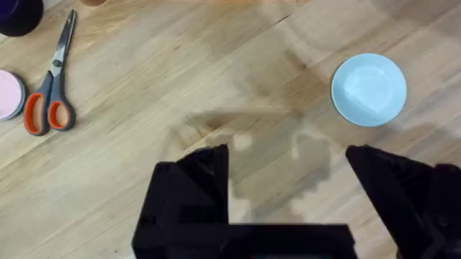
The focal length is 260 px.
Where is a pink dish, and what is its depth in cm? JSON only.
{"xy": [11, 93], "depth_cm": 41.8}
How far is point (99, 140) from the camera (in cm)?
42.4
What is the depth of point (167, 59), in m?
0.426
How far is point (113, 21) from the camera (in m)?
0.431
